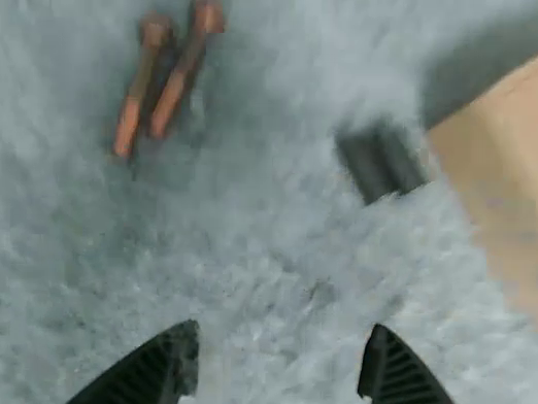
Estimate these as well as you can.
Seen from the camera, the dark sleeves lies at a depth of 234mm.
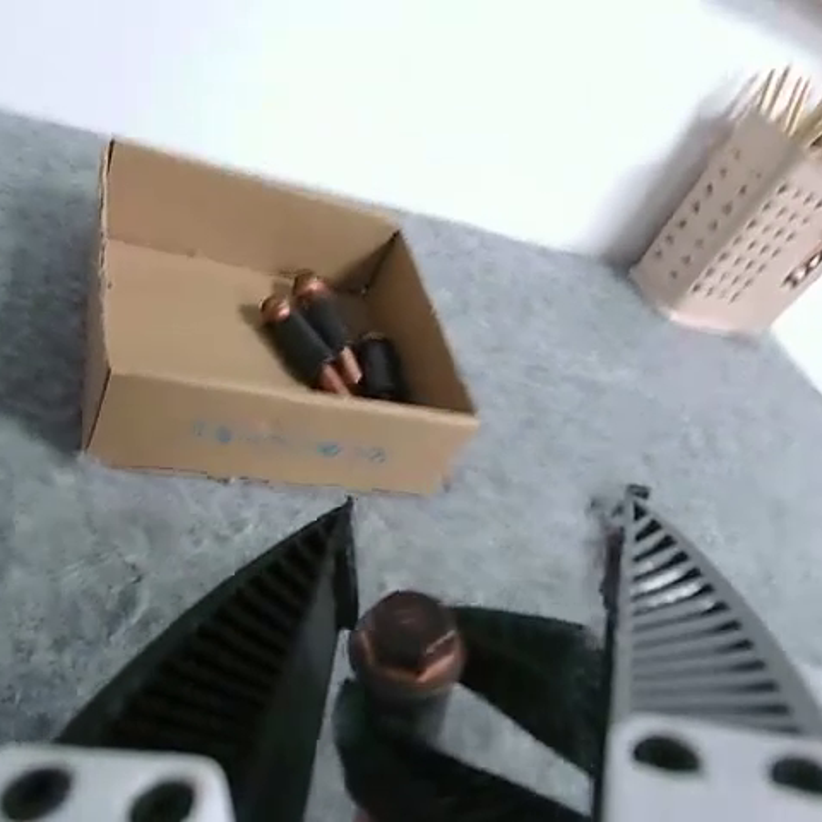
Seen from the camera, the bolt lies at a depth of 136mm.
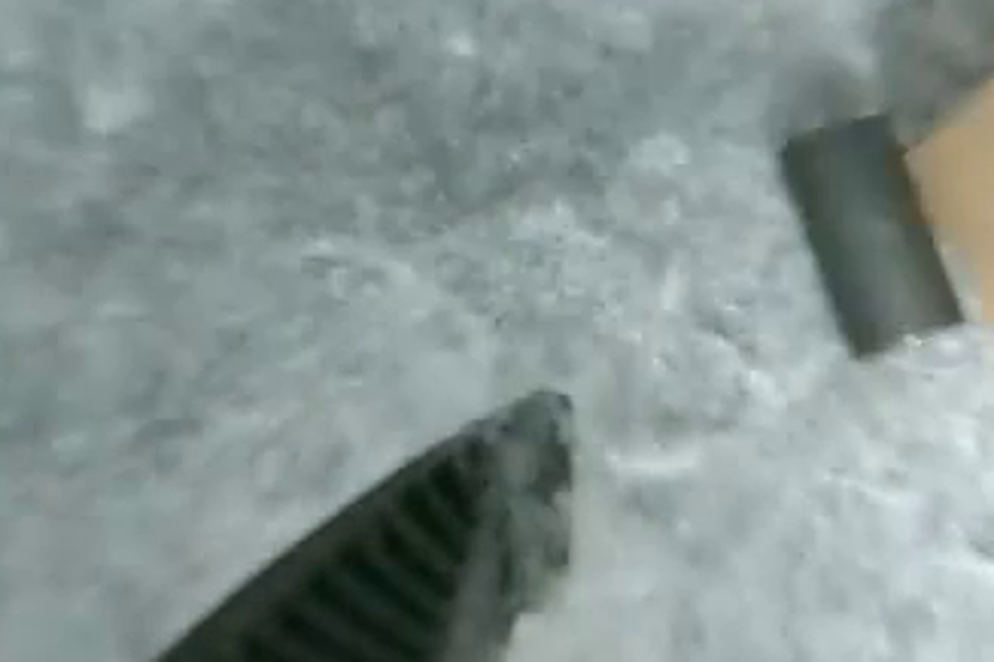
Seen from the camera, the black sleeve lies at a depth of 202mm.
